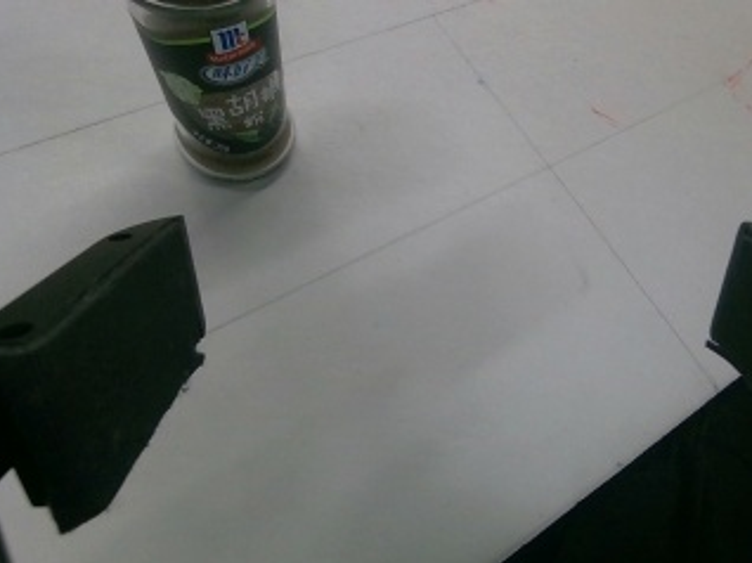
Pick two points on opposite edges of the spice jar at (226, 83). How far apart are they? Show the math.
True span ~ 3.4 cm
Endpoints: (164, 93), (281, 76)
Apparent span = sqrt((281 - 164)**2 + (93 - 76)**2) = 118 px
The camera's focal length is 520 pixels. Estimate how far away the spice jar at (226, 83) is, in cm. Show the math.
Depth = focal length * true span / apparent span = 520 * 3.4 / 118 = 15.0 cm
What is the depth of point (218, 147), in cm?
16.7
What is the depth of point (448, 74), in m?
0.22
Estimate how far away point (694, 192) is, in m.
0.22
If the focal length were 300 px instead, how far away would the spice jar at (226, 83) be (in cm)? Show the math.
Depth = focal length * true span / apparent span = 300 * 3.4 / 118 = 8.6 cm
